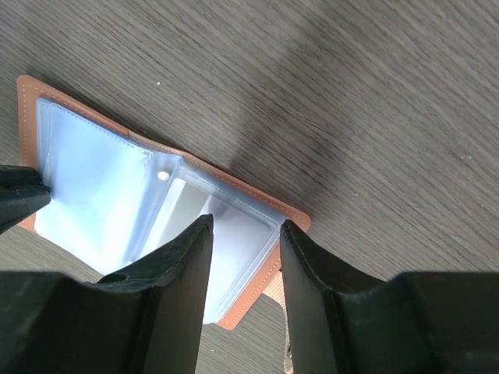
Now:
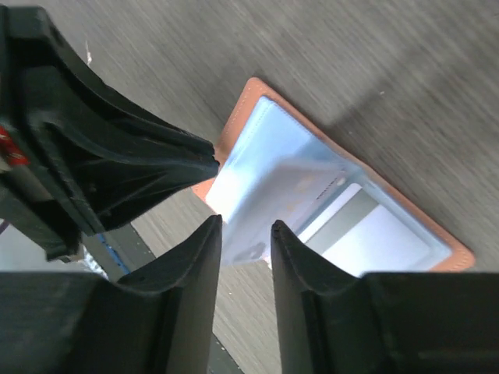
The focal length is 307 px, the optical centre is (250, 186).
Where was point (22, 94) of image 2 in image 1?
out of view
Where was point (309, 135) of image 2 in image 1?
[109, 134]
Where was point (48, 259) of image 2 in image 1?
out of view
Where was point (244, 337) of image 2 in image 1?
hidden
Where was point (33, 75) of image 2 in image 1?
out of view
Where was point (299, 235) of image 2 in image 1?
[142, 247]
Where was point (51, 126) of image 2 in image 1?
out of view
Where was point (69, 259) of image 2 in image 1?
out of view
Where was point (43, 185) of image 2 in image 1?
out of view
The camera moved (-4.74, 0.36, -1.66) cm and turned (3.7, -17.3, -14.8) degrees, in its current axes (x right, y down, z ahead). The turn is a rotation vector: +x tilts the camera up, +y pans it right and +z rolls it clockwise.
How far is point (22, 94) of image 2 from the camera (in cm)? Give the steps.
Match in image 1: out of view, so can't triangulate
Depth ≈ 9.8 cm
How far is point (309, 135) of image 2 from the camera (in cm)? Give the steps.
Match in image 1: (109, 134)
Lens distortion: small
With the camera's turn undone = (109, 134) rotated by (-3.7, 17.3, 14.8) degrees = (224, 137)
Disparity in x = 224 − 309 = -85 px
Pixels from centre = 224 − 250 = -26 px
Depth = (focal length × move right − pixels from centre × move ahead) / disparity = (307 × (-4.74) − (-26) × (-1.66)) / (-85) = (-1455.18 − 43.16) / (-85) = -1498.34 / (-85) = 17.6 cm
